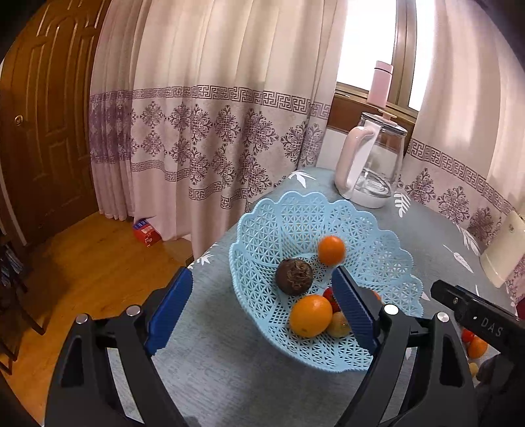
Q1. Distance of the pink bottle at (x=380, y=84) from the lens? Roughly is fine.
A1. Around 18 inches.

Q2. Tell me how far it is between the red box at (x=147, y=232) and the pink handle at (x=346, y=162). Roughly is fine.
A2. It's about 47 inches.

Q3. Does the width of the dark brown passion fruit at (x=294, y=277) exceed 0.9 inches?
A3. Yes

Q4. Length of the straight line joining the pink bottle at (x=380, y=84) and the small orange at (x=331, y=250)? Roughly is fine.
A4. Around 23 inches, point to point.

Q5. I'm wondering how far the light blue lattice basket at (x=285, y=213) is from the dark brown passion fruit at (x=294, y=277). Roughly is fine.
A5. Looks like 3 inches.

